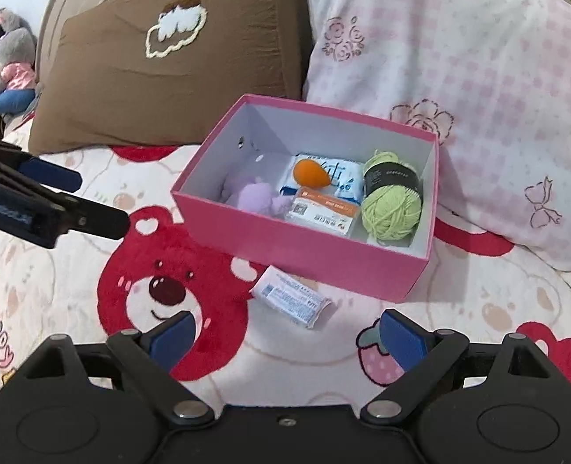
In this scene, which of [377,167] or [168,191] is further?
[168,191]

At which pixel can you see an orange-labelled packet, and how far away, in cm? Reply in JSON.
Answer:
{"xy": [323, 214], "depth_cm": 41.6}

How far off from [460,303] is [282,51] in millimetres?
440

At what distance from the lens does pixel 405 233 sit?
0.39m

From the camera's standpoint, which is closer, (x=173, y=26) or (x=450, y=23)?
(x=450, y=23)

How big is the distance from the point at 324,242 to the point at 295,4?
39.3 centimetres

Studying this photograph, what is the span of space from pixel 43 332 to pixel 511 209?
67.5cm

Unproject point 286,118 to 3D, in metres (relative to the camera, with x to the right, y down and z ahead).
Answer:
(0.002, -0.168, 0.463)

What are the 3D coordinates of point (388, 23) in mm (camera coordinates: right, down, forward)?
(137, -278, 356)

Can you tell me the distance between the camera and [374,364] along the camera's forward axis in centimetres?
33.0

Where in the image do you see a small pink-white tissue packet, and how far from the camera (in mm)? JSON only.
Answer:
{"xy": [292, 299], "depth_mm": 368}

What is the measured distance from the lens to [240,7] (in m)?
0.41

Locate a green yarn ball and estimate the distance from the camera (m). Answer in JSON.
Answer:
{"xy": [391, 205], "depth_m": 0.382}

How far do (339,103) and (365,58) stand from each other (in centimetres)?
8.1

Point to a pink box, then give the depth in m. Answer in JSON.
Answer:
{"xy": [303, 249], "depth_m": 0.349}

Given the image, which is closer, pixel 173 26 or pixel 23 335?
pixel 23 335

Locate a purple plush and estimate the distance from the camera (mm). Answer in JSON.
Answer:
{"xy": [252, 196], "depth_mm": 423}

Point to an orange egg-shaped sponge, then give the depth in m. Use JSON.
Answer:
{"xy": [312, 173], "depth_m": 0.438}

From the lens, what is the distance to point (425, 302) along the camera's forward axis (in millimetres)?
371

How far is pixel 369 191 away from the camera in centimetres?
41.5

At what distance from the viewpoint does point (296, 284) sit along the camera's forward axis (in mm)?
379

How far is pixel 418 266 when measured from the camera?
0.980ft

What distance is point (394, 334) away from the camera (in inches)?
4.67
